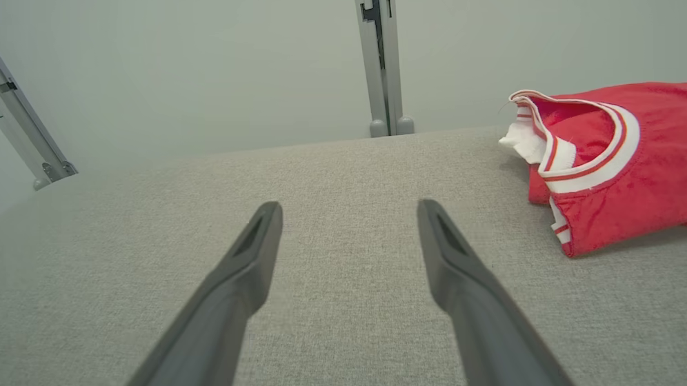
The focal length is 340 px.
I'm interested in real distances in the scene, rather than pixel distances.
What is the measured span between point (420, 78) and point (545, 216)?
1.859 ft

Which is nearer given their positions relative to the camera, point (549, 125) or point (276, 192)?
point (549, 125)

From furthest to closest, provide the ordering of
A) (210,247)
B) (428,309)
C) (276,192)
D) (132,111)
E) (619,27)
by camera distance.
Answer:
1. (132,111)
2. (619,27)
3. (276,192)
4. (210,247)
5. (428,309)

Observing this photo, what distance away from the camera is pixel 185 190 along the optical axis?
439 mm

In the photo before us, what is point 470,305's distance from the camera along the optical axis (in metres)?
0.07

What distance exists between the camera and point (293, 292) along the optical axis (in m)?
0.27

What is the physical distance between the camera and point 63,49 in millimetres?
826

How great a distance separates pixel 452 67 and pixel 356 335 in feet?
2.26

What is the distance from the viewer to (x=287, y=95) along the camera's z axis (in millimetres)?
840

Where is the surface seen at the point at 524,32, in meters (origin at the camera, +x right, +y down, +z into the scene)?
(0.376, -0.335, 0.697)

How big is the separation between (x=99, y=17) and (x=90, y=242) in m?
0.69

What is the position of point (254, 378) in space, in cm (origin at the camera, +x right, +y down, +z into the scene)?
(-5.9, 12.2, 22.5)

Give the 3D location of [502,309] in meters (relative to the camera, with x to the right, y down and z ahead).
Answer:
(0.033, 0.024, 0.072)

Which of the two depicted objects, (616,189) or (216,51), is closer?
(616,189)

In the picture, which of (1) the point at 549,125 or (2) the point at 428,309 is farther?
(1) the point at 549,125

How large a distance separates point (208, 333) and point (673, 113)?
1.201 feet

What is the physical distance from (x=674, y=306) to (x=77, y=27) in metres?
1.15

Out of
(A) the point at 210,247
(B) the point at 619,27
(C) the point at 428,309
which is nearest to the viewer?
(C) the point at 428,309

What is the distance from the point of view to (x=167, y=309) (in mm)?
280

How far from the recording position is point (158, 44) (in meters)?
0.80

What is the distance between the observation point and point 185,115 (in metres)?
0.91

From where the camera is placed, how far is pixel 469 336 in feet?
0.23

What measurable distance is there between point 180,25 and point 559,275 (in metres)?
0.87
